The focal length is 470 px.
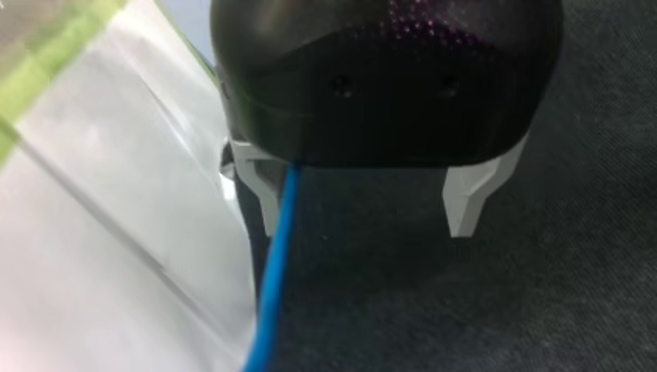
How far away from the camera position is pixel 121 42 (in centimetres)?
57.0

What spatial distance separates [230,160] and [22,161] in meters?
0.459

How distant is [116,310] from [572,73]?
2.050ft

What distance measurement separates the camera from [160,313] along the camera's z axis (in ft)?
1.470

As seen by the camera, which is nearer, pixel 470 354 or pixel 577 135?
pixel 470 354

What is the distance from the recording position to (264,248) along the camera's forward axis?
0.708m

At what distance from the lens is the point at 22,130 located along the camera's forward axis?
1.210 ft

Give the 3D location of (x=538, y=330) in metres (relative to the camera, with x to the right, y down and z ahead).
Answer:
(0.195, 0.124, 0.450)

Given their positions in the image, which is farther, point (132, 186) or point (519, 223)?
point (519, 223)

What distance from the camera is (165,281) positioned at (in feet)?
1.551

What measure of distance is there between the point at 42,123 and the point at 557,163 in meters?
0.555

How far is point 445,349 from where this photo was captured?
499mm

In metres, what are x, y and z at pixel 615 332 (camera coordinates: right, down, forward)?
(0.240, 0.112, 0.401)

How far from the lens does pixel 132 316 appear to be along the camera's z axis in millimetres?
410

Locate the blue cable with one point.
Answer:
(273, 285)

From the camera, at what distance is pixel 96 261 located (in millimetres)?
393

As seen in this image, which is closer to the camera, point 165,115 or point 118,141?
point 118,141

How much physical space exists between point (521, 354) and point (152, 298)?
0.349m
